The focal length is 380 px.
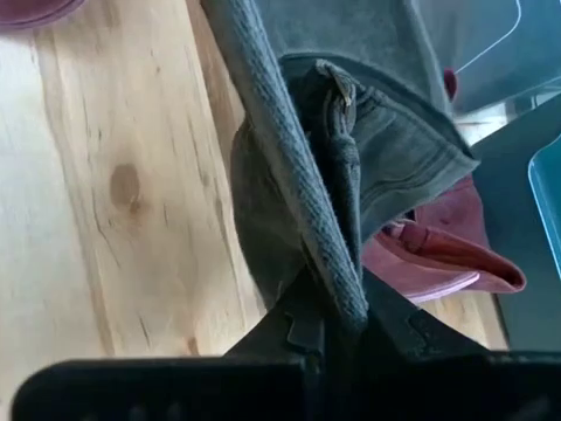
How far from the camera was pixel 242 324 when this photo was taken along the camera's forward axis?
249 millimetres

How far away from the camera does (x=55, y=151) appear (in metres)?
0.222

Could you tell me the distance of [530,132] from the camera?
12.38 inches

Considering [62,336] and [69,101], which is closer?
[62,336]

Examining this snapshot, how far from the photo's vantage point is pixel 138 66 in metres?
0.257

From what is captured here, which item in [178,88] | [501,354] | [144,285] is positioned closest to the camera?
[501,354]

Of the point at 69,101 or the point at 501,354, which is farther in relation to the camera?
the point at 69,101

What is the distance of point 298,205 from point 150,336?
176 mm

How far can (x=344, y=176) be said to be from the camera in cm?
10.1

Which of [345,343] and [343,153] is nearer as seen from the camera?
[345,343]

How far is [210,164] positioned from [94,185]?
0.241 feet

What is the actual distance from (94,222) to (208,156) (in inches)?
3.31

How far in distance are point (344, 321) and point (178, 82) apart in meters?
0.237

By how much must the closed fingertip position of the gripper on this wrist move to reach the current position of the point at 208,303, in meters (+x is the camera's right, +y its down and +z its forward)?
(-0.062, 0.040, 0.134)

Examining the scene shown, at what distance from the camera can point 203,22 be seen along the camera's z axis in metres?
0.289

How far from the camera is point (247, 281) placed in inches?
10.17

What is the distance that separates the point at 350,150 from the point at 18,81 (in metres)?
0.211

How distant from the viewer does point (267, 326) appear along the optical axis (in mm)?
68

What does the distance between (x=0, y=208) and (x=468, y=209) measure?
1.168ft

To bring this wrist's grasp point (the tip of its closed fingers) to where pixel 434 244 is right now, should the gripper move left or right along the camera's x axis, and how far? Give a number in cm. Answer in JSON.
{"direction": "right", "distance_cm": 11.0}

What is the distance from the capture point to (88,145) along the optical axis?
0.758ft

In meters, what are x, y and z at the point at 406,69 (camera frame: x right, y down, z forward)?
(0.059, -0.066, 0.175)

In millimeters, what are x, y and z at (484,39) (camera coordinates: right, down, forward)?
(185, -155, 334)

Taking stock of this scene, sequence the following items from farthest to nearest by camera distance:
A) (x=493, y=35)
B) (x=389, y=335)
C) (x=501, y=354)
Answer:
(x=493, y=35), (x=389, y=335), (x=501, y=354)

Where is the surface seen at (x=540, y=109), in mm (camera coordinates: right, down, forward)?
(223, -87, 313)

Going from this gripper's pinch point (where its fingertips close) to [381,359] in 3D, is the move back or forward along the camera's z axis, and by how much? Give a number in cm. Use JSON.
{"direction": "back", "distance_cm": 4.3}

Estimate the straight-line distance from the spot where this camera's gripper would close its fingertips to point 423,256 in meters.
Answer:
0.225
